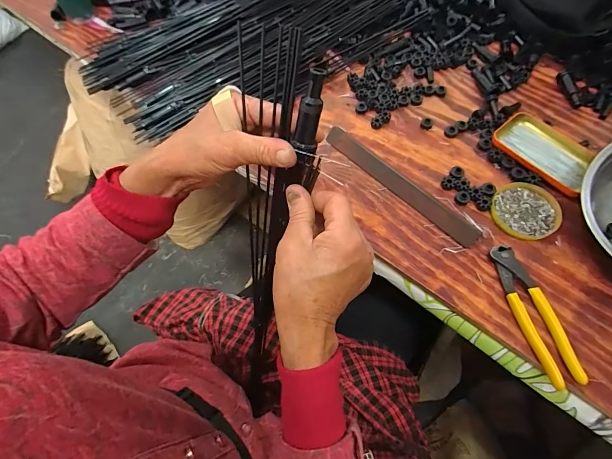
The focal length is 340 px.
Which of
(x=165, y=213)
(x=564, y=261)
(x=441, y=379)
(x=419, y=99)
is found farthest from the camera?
(x=441, y=379)

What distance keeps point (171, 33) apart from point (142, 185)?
51.5 cm

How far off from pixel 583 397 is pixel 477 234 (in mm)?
210

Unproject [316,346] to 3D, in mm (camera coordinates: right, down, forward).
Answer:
(8, 87, 254)

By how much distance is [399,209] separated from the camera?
0.486 metres

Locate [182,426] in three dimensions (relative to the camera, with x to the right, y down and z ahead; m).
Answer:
(-0.108, 0.173, 0.301)

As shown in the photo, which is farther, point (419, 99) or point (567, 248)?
point (419, 99)

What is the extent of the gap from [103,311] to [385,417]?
1205mm

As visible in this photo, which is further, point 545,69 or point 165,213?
point 545,69

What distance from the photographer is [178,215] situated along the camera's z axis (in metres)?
1.224

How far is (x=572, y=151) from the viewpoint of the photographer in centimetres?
50.7

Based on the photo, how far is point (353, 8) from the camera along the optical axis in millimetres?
664

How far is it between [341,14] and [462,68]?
0.249m

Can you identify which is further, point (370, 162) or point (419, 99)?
point (419, 99)

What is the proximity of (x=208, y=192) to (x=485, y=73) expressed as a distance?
0.882m

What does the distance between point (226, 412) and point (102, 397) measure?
0.212 metres

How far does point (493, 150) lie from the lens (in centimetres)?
51.6

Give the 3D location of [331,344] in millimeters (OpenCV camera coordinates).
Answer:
(20, 91, 269)

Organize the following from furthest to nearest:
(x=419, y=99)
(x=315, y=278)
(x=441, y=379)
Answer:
1. (x=441, y=379)
2. (x=419, y=99)
3. (x=315, y=278)

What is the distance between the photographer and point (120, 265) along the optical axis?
349mm

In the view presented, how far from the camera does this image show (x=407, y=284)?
457 mm

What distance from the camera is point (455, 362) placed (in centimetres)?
103.1

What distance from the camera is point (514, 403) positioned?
3.119 ft
